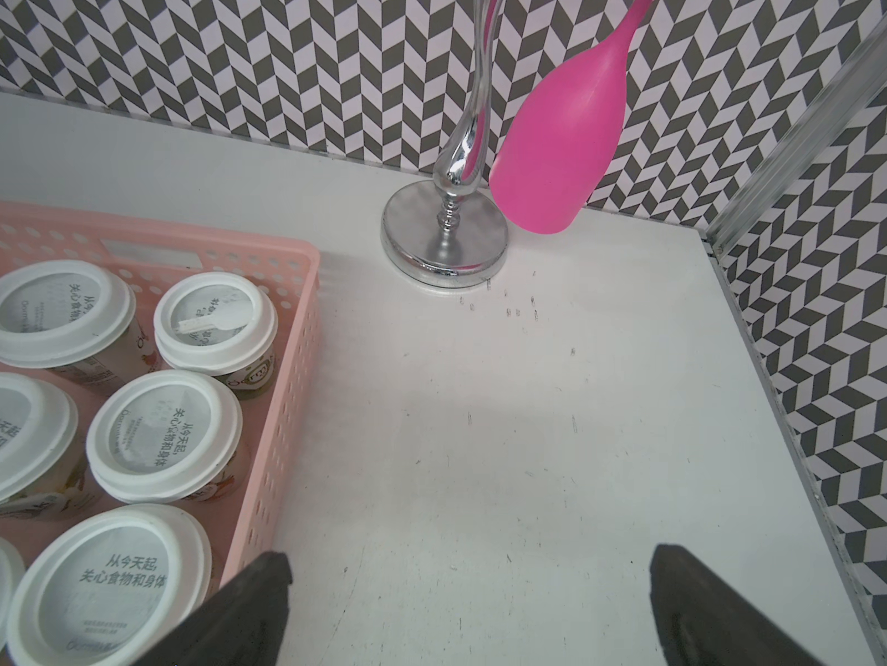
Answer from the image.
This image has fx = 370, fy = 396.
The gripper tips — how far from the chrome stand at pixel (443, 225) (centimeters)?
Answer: 36.7 cm
